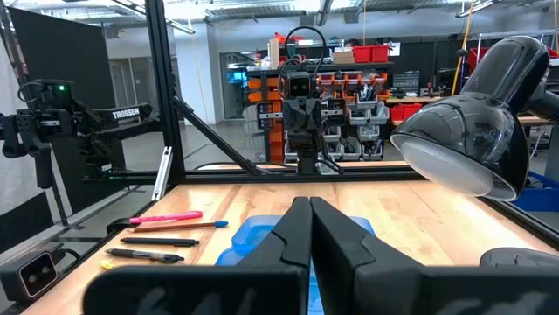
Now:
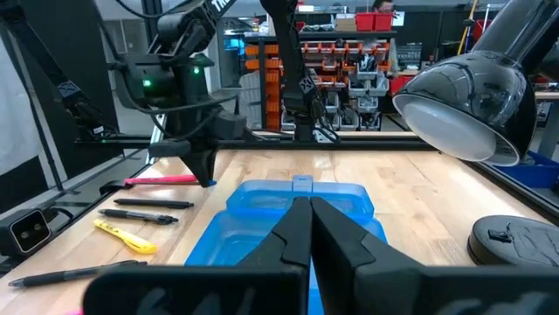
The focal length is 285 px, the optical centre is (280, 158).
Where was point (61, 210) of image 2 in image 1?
[68, 251]
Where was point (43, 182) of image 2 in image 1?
[48, 217]
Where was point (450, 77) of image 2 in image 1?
[444, 117]
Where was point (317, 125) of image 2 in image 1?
[320, 157]
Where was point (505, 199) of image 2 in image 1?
[514, 231]
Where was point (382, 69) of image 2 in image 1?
[381, 98]
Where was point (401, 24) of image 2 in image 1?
[397, 54]
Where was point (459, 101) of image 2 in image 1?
[453, 141]
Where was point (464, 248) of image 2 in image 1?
hidden
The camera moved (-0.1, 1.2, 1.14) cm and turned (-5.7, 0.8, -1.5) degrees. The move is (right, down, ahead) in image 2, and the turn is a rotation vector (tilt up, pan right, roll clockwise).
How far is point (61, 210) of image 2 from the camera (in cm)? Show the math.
Same point in image 1: (68, 251)
Lens distortion: small
Corrected for the turn = (68, 251) rotated by (5.7, -0.8, 1.5) degrees = (65, 216)
Parallax in y = 216 − 210 = 6 px, too small to triangulate
Estimated depth ≈ 44.4 cm
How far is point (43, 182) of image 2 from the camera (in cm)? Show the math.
Same point in image 1: (48, 217)
Lens distortion: small
Corrected for the turn = (48, 217) rotated by (5.7, -0.8, 1.5) degrees = (44, 182)
Parallax in x = 44 − 43 = 1 px, too small to triangulate
Estimated depth ≈ 226.6 cm
